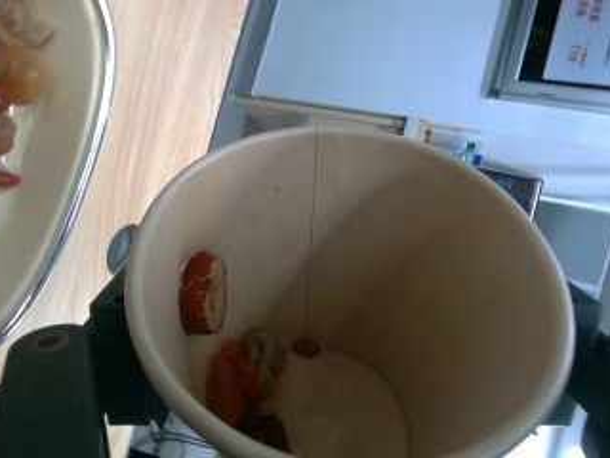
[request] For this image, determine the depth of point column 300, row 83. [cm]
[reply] 156.4 cm.
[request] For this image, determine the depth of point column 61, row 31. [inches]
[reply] 5.3 in.
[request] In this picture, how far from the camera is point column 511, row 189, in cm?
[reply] 169.6 cm.
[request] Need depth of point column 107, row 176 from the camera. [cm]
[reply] 32.6 cm.
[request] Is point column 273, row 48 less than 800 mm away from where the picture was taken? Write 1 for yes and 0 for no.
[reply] 0
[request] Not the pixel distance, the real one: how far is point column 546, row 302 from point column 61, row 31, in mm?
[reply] 159 mm.
